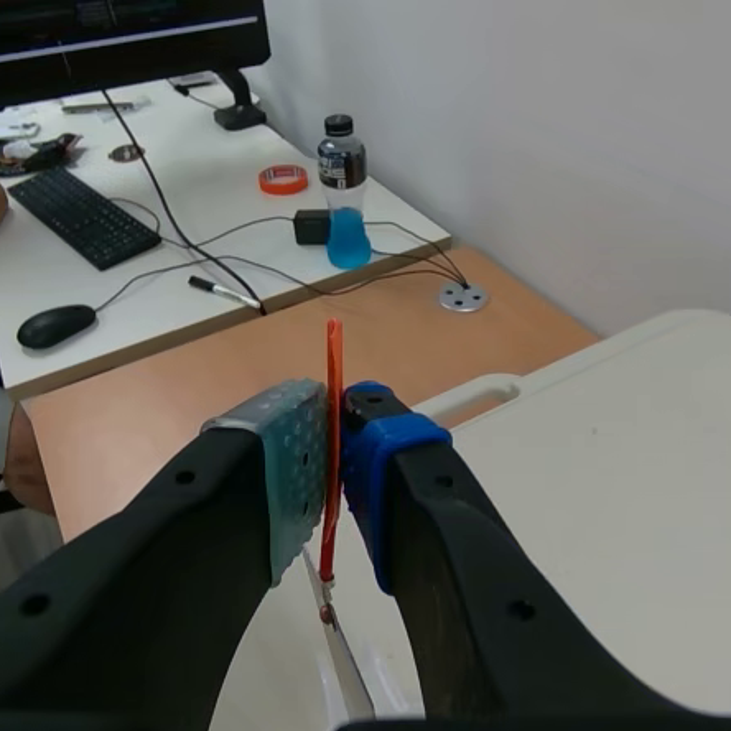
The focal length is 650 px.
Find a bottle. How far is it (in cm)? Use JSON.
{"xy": [341, 152], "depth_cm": 87.9}
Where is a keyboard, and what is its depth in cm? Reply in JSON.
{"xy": [81, 214], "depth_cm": 111.2}
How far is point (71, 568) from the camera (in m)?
0.068
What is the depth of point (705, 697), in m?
0.328
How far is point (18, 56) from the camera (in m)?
1.054
